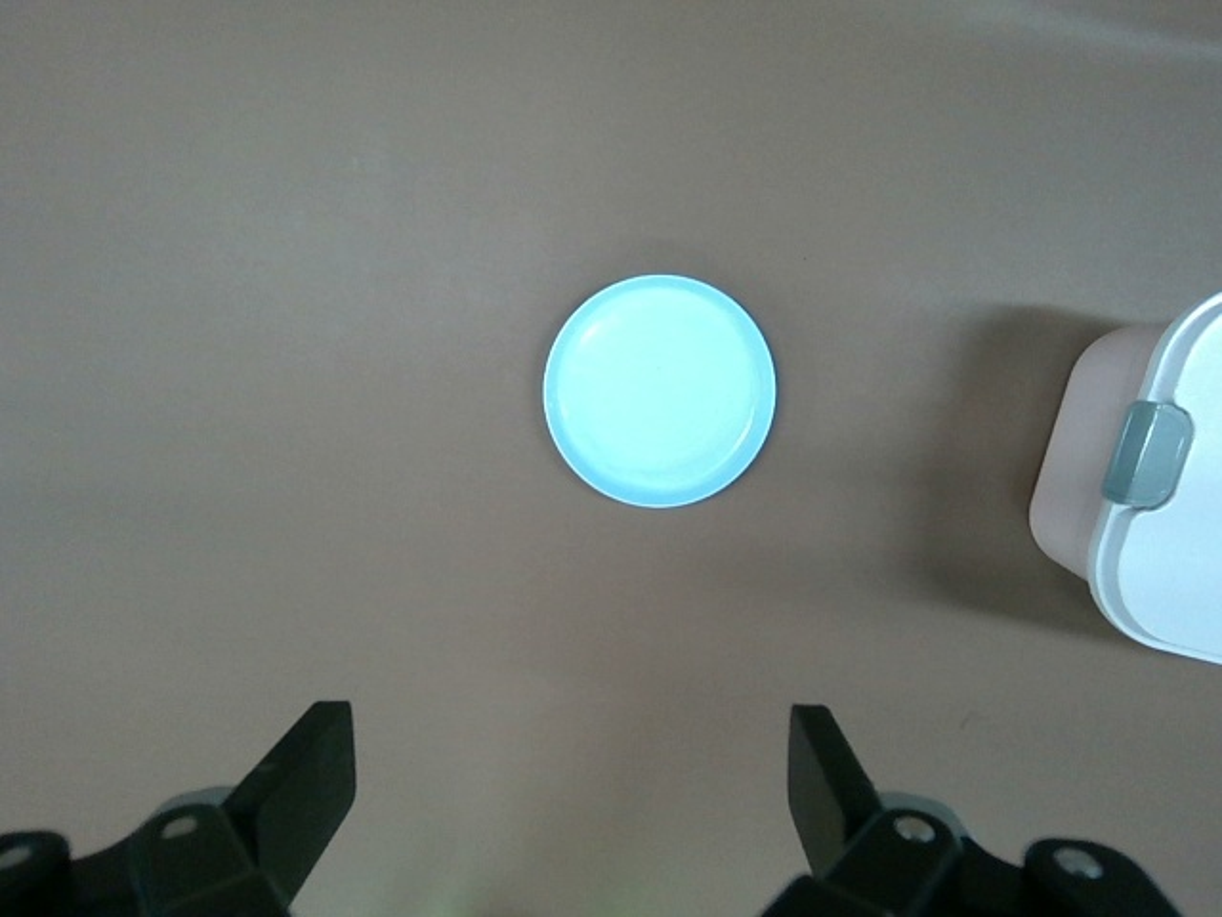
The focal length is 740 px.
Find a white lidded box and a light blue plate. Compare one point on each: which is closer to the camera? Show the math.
White lidded box: pixel (1156, 497), depth ~ 45.7 cm
Light blue plate: pixel (659, 392), depth ~ 60.4 cm
Depths: 45.7 < 60.4
Closer to the camera: white lidded box
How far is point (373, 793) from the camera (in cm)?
67.1
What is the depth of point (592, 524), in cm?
62.8
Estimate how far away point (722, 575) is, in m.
0.631
